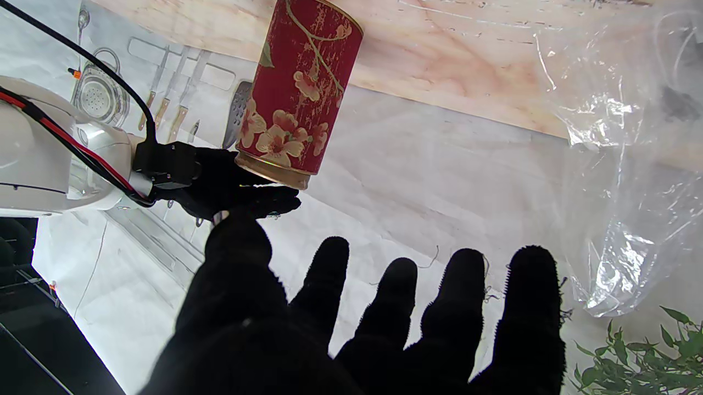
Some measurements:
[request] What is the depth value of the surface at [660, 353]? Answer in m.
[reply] 0.367 metres
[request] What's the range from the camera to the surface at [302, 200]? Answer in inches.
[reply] 23.5 inches
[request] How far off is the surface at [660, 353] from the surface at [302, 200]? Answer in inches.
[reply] 22.5 inches
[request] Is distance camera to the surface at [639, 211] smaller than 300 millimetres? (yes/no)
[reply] yes
